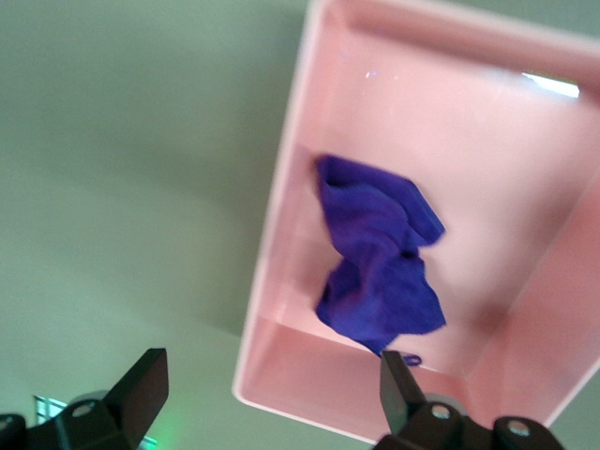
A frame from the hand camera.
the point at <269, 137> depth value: 318 mm
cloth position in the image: <380, 272>
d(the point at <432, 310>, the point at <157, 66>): 325 mm
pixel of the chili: not in the image
